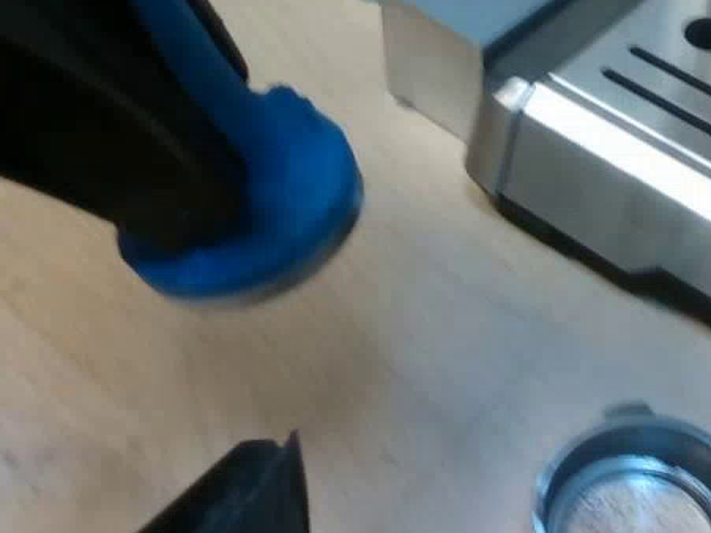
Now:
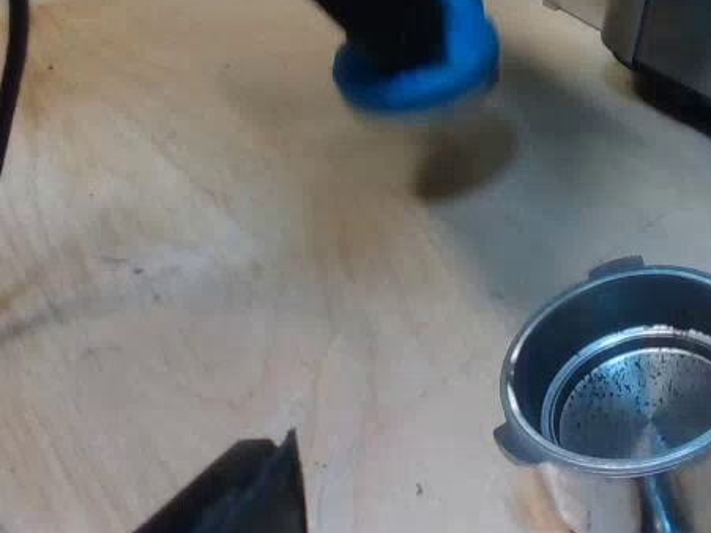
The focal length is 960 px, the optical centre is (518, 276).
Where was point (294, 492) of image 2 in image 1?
on the gripper
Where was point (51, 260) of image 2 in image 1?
out of view
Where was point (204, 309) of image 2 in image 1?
[93, 507]
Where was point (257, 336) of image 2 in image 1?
out of view
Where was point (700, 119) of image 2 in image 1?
[562, 241]
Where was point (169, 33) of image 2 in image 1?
out of view
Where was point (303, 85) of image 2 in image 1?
hidden
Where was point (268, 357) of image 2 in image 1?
out of view
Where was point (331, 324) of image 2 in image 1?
hidden
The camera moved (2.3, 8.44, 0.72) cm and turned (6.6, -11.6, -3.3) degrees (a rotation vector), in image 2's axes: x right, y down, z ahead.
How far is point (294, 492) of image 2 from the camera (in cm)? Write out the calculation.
Match in image 1: it moves with the camera, so can't triangulate
Estimated depth: about 10.9 cm
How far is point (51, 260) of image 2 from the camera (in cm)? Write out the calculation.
Match in image 1: out of view, so can't triangulate
Estimated depth: about 30.4 cm
